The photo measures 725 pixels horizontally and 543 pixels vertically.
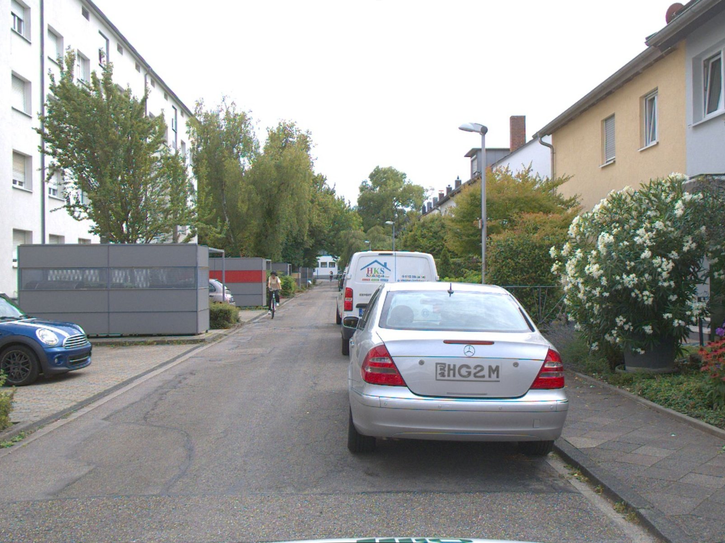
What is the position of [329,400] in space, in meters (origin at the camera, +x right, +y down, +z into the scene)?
(-0.40, 1.51, 8.97)

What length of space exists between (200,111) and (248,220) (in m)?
7.88

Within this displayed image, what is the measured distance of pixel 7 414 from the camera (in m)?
7.28

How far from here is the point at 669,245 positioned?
9.43 m

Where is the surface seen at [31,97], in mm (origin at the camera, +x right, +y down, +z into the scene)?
(-12981, -6509, 28892)

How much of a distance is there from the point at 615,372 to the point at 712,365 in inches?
85.3

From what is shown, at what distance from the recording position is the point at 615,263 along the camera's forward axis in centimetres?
909

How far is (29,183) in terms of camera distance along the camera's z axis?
94.9 ft

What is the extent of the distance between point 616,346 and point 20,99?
2552cm

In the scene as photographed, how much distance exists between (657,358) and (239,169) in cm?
4588

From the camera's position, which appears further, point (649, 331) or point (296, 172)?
point (296, 172)

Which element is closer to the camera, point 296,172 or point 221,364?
point 221,364

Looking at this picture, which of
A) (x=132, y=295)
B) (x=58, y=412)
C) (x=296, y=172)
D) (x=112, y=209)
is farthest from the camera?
(x=296, y=172)

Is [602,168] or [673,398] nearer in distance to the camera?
[673,398]

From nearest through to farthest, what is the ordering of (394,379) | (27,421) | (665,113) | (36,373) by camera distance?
(394,379), (27,421), (36,373), (665,113)

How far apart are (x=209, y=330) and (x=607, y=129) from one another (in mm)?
12144

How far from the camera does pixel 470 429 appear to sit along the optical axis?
538 centimetres

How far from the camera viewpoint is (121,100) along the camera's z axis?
21.6 metres

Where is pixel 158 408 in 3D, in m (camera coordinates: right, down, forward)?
(-2.41, 1.54, 8.69)

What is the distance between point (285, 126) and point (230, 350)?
2078 inches

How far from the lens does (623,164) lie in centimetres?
1836

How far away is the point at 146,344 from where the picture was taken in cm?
1775

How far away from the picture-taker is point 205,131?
5024cm
